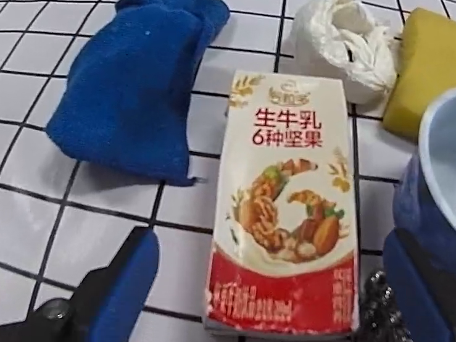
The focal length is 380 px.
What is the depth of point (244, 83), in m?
0.16
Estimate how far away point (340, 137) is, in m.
0.15
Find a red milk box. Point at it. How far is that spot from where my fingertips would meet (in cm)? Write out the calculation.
Where the fingertips would meet: pixel (264, 230), depth ≈ 13.1 cm
Red milk box: pixel (287, 208), depth ≈ 13.1 cm
Ahead = object depth − fingertip depth = 13.1 − 13.1 = 0.0 cm
Right of the fingertips ≈ 0.8 cm
Down from the fingertips ≈ -0.8 cm
Distance = √(ahead² + right² + down²) = √(0.0² + 0.8² + (-0.8)²) = 1.1 cm
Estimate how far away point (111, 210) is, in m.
0.16
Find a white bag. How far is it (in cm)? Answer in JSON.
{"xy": [346, 44], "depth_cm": 20.3}
